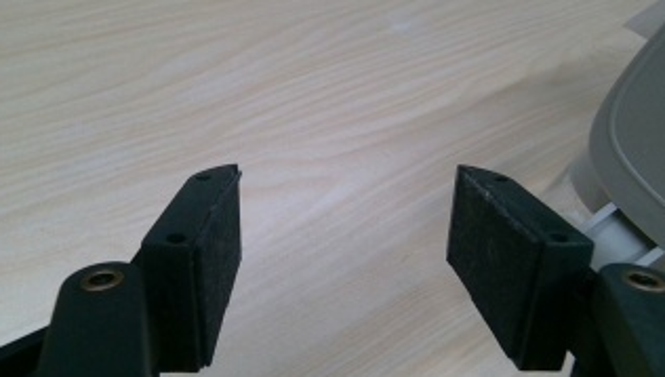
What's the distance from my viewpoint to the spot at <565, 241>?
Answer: 7.9 cm
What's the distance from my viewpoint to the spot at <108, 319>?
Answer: 6.4 cm
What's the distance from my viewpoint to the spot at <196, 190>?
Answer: 9.7 cm
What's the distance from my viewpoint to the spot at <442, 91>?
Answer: 32.1 cm
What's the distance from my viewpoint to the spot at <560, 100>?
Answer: 33.9 cm
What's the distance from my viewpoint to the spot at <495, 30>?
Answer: 37.6 cm
